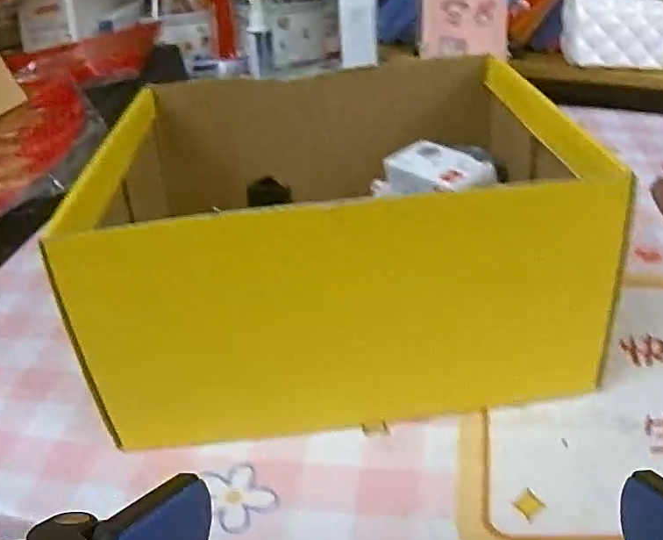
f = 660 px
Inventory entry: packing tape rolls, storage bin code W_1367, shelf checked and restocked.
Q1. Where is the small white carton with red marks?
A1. Inside the yellow box

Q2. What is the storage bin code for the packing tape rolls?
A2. The storage bin code is W_1367.

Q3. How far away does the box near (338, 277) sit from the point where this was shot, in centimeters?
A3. 25.3

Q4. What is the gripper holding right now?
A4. The gripper isn't holding anything; its jaws are open and empty.

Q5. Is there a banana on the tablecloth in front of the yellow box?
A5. No, there is no banana there.

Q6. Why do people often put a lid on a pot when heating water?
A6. A lid keeps the heat in, so the water boils sooner.

